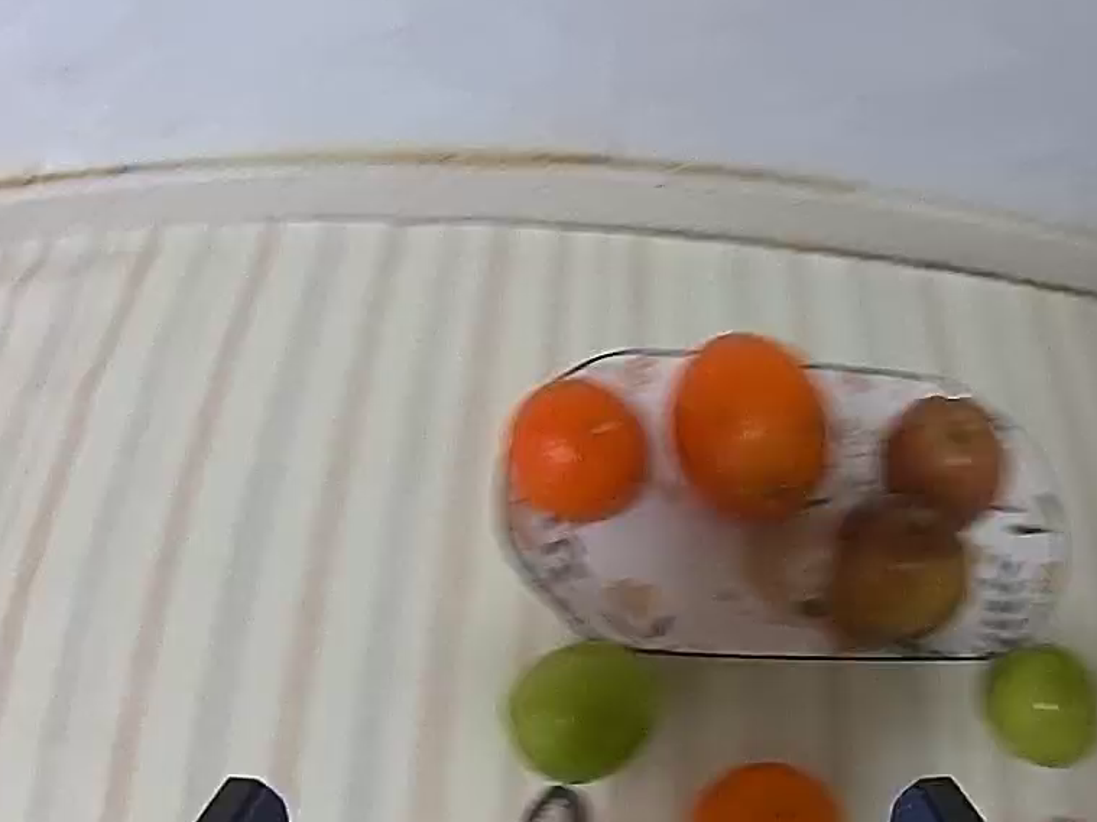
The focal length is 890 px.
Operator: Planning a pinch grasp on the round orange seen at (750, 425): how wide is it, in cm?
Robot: 6.5 cm.
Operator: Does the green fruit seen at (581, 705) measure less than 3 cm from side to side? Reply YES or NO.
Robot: NO.
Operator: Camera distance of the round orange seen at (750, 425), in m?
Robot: 0.360 m.
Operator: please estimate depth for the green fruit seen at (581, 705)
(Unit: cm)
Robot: 32.9 cm.
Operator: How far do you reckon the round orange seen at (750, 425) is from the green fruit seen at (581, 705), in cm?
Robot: 13.3 cm.
